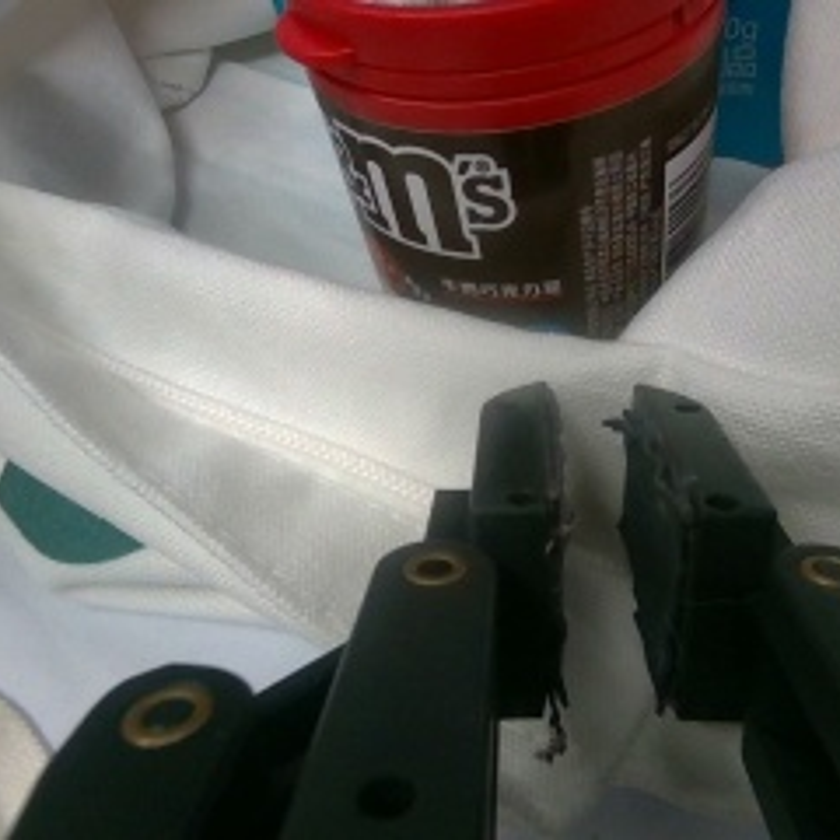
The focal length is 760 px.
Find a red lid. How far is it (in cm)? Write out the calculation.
Position in the image: (512, 64)
Opposite edges: (302, 64), (684, 64)
Apparent size = 684 − 302 = 382 px
Real size ≈ 4.9 cm
Depth = focal length × real size ÷ apparent size = 760 × 4.9 ÷ 382 = 9.7 cm
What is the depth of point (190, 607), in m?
0.126
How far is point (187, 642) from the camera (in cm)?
12.5
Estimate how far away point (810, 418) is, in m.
0.091
